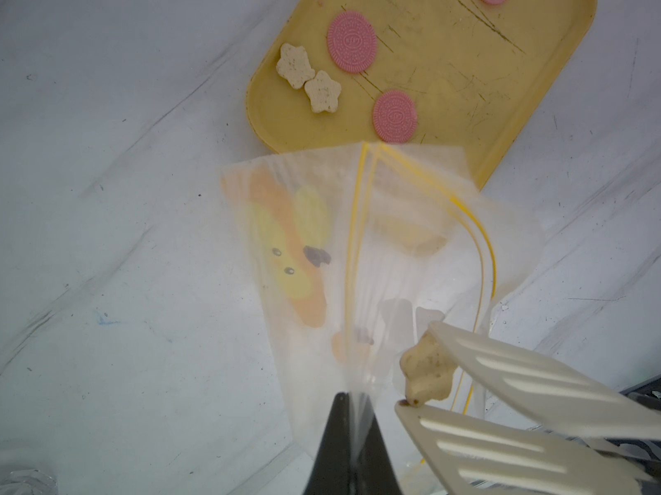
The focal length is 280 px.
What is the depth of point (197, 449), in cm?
27.1
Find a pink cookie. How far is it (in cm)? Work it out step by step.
Position in the image: (351, 33)
Edge pixels: (329, 53), (373, 31)
Span in the image = sqrt((373 - 329)^2 + (53 - 31)^2) = 49 px
True span: about 4.2 cm
Depth = focal length * true span / span in the image = 280 * 4.2 / 49 = 24.0 cm
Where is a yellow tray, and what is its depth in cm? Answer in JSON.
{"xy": [475, 57], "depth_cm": 26.0}
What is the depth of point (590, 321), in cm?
36.5
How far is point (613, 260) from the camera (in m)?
0.354
